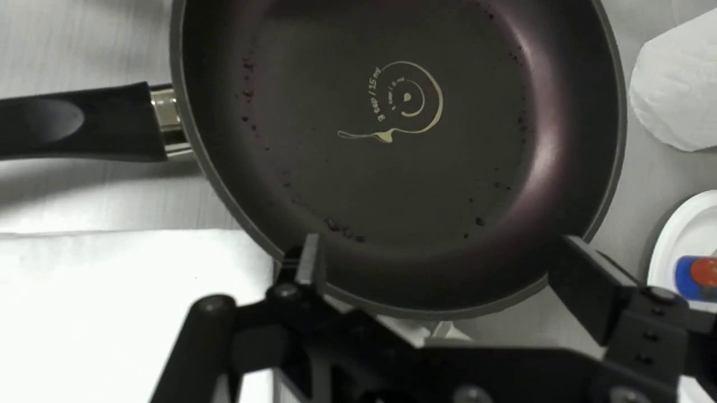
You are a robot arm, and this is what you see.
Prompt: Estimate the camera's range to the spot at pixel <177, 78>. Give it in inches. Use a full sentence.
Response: The camera sees the spot at pixel <177, 78> at a depth of 8.3 in.

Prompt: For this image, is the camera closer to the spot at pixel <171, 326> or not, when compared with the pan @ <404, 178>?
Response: yes

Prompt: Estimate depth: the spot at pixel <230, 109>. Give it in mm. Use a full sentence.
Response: The spot at pixel <230, 109> sits 266 mm from the camera.

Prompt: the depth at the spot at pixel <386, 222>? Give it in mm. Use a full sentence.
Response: From the lens, the spot at pixel <386, 222> is about 297 mm away.

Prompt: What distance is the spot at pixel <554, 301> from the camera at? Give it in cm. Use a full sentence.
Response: The range from the camera to the spot at pixel <554, 301> is 33.7 cm.

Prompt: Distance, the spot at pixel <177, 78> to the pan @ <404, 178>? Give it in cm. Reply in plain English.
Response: Straight-line distance, the spot at pixel <177, 78> to the pan @ <404, 178>: 16.5 cm.

